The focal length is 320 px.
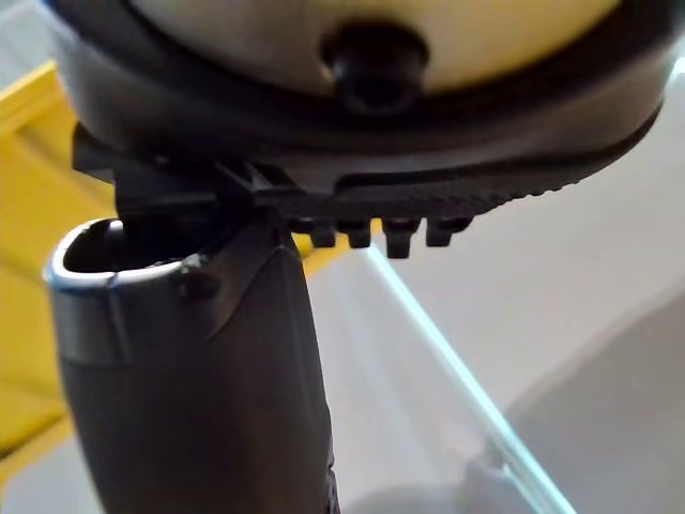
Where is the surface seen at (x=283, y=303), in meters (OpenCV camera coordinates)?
(-0.014, 0.009, 0.066)

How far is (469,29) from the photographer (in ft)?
0.14

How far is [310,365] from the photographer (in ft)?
0.26

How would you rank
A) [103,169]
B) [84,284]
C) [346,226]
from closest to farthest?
[84,284] < [103,169] < [346,226]

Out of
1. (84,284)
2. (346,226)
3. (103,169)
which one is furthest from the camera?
(346,226)

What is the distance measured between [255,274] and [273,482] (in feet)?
0.14

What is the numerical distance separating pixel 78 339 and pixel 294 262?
0.04 meters

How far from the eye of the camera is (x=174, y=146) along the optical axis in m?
0.06

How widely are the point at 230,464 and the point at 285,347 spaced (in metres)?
0.02

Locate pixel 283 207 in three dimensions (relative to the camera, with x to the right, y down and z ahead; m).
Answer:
(-0.015, -0.012, 0.071)

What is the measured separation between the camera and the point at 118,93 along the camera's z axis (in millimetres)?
53

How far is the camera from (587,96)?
47mm

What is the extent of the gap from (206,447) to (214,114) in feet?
0.17

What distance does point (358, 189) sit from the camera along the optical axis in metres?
0.07

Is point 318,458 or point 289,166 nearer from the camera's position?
point 289,166

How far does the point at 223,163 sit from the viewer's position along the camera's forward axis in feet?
0.20

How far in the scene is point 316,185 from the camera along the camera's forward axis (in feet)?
0.21

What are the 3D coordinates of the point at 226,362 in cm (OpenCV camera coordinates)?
(-2.0, 1.6, 5.3)

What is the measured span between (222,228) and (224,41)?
0.03 m

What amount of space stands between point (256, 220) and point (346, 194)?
0.063 ft

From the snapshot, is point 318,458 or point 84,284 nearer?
point 84,284

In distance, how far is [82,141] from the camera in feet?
0.21

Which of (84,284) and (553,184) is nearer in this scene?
(84,284)
